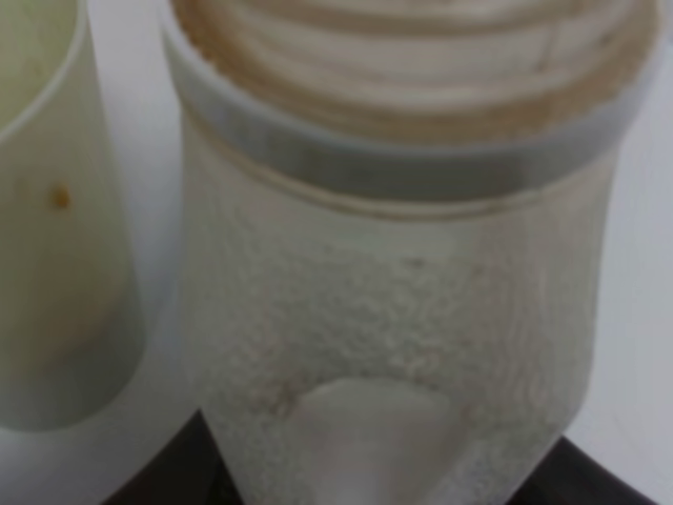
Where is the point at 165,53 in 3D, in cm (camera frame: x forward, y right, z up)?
(28.5, -7.6, 8.8)

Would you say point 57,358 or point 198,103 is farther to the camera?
point 198,103

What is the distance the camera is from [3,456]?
18.2 cm

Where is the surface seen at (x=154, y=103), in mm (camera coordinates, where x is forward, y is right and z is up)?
(269, -77, 62)

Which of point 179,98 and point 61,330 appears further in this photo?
point 179,98

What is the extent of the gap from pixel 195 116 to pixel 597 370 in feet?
0.624

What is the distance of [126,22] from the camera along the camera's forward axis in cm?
29.4

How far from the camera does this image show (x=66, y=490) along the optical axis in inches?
7.06

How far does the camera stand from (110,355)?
184 mm

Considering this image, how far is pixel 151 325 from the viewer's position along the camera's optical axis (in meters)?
0.212

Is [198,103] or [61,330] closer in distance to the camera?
[61,330]

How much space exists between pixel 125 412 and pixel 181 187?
90 mm

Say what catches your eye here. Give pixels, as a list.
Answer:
- translucent bottle (400, 274)
- cup (53, 210)

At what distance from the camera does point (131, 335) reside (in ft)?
0.644

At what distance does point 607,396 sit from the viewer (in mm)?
223

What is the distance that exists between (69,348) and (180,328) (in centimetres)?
5.1

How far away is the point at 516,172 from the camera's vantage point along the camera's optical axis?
293 mm
